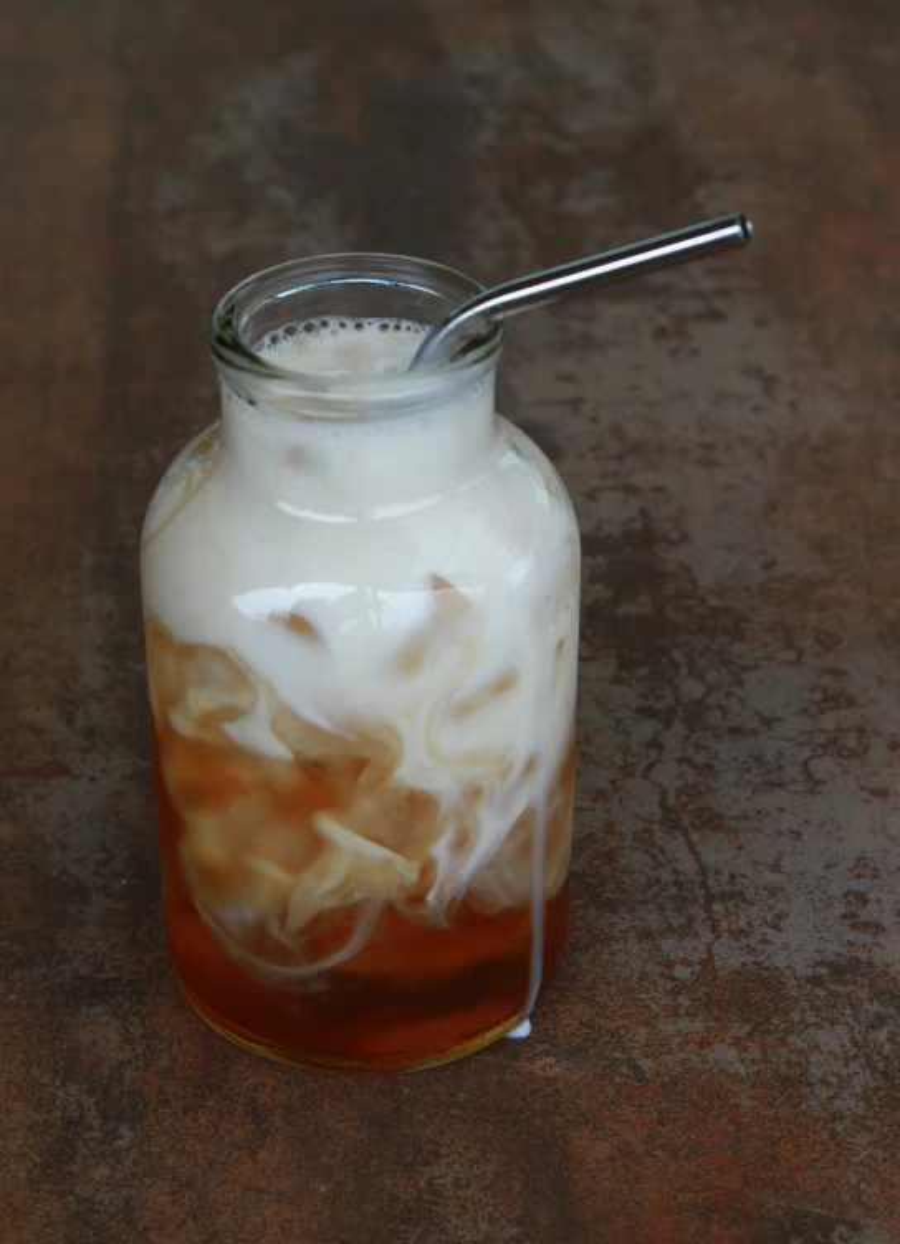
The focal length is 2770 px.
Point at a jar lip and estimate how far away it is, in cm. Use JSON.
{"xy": [344, 275], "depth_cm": 52.0}
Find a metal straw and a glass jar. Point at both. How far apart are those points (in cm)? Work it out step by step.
Metal straw: pixel (576, 282), depth: about 49.6 cm
Glass jar: pixel (361, 679), depth: about 49.8 cm
Gap across the image: about 8.1 cm
Depth gap = 49.8 - 49.6 = 0.2 cm
Distance = sqrt(gap across the image^2 + depth gap^2) = sqrt(8.1^2 + 0.2^2) = 8.1 cm
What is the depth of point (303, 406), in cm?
48.6
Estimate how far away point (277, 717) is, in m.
0.505
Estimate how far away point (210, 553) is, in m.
0.500
